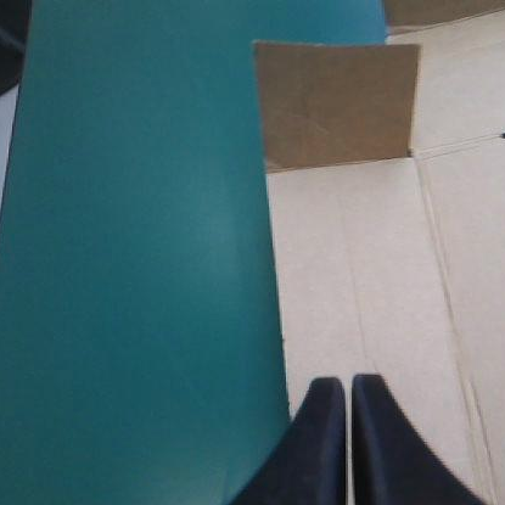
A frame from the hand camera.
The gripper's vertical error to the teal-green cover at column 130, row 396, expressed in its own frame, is 0.15 m down.
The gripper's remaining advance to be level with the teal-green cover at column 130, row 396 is 0.23 m.
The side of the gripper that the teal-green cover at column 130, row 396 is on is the left.
